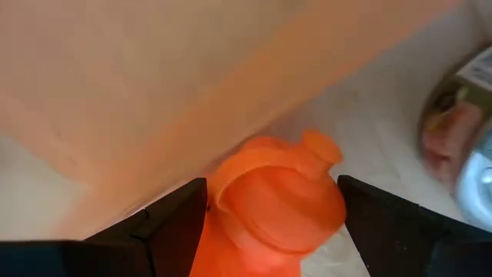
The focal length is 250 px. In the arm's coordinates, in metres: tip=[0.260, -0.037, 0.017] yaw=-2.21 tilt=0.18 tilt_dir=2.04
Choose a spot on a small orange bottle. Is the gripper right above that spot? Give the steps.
Small orange bottle: at (276, 207)
Spot straight below the gripper: (270, 184)
Error right in the picture ≈ 0.002 m
Error up in the picture ≈ 0.003 m
Picture right, in the arm's axes = (cos(yaw), sin(yaw)) = (cos(-2.21), sin(-2.21)) = (-0.597, -0.803)
Picture up, in the arm's axes = (-sin(yaw), cos(yaw)) = (0.803, -0.597)
Move = error right · picture right + error up · picture up = 0.002 · (-0.597, -0.803) + 0.003 · (0.803, -0.597) = (0.001, -0.003) m
Goal = tip + move = (0.260, -0.037) + (0.001, -0.003) = (0.261, -0.040) m
Length of the move = √(0.001² + (-0.003)²) = 0.003 m
Lined up (within 0.02 m)? 0.003 < 0.02, so yes
